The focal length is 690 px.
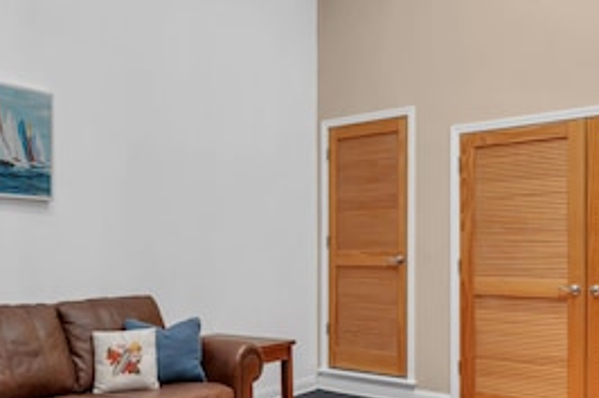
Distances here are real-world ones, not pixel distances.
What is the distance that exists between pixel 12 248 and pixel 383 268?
287cm

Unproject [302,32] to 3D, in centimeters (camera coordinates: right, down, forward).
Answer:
(-1, -130, 568)

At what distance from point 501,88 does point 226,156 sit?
1.89m

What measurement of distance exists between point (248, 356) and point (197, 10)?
2.41 metres

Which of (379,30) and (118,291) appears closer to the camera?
(118,291)

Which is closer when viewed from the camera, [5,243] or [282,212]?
[5,243]

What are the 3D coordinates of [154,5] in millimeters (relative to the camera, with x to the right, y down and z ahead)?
(-943, -1221, 4420)

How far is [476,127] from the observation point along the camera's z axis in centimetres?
500

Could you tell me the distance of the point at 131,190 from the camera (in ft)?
13.7

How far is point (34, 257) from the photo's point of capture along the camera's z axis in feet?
11.7

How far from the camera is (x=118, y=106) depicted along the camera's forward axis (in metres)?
4.13

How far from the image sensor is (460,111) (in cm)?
508

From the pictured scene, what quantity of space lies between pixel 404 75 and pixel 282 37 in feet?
3.16

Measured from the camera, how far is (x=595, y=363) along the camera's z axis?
4518mm

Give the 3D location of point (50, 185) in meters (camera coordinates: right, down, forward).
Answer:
(-1.37, -0.07, 3.64)

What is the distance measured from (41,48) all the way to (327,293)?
2978 mm

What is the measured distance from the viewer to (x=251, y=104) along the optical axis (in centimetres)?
513

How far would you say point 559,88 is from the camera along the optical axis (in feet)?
15.5

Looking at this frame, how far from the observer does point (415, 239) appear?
5.20 meters

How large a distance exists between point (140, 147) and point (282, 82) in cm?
156

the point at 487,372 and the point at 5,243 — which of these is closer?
the point at 5,243

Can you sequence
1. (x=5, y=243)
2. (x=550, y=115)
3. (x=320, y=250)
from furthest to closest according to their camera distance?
1. (x=320, y=250)
2. (x=550, y=115)
3. (x=5, y=243)

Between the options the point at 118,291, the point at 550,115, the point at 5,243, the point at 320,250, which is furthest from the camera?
the point at 320,250
